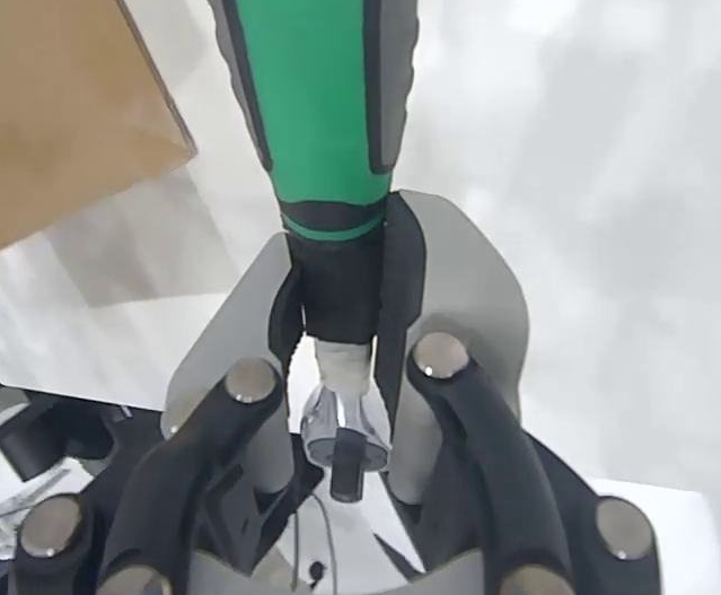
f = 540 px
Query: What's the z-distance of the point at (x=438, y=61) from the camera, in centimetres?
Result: Approximately 19.1 centimetres.
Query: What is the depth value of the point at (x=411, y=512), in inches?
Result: Approximately 3.8 inches.
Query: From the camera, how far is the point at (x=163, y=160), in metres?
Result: Approximately 0.273 metres.
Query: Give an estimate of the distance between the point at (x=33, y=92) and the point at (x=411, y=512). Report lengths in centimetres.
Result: Approximately 23.2 centimetres.
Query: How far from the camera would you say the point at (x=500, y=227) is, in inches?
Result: Approximately 8.6 inches.
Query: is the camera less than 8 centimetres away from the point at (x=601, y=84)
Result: No.
